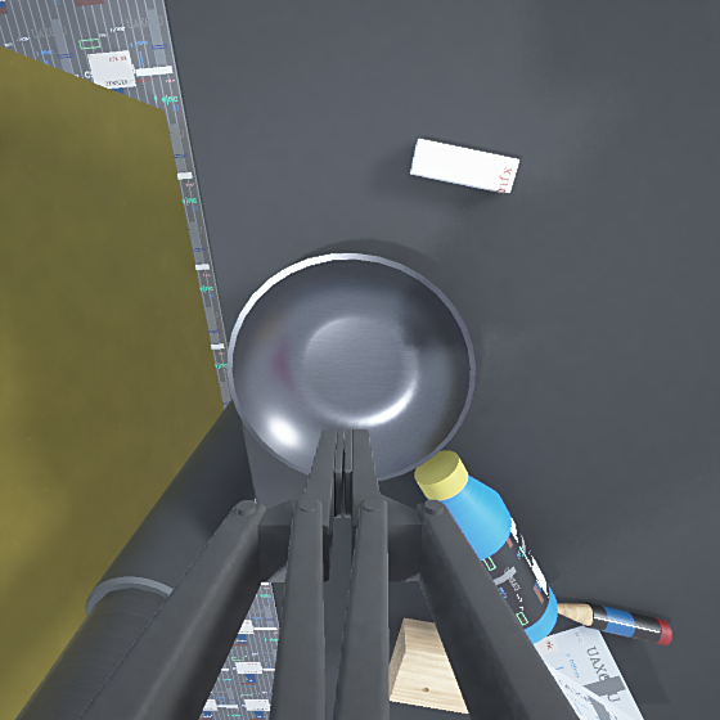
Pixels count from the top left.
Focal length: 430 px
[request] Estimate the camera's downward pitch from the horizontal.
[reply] 69°
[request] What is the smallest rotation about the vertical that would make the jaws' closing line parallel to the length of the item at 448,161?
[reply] 10°
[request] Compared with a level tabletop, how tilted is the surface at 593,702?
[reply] 49°
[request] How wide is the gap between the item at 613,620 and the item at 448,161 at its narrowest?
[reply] 295 mm
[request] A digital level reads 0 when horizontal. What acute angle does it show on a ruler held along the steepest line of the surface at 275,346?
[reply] 31°
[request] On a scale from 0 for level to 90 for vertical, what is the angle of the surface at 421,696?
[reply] 2°
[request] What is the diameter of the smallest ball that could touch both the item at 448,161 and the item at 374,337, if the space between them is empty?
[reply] 45 mm
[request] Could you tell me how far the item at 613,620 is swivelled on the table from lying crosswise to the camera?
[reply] 14°
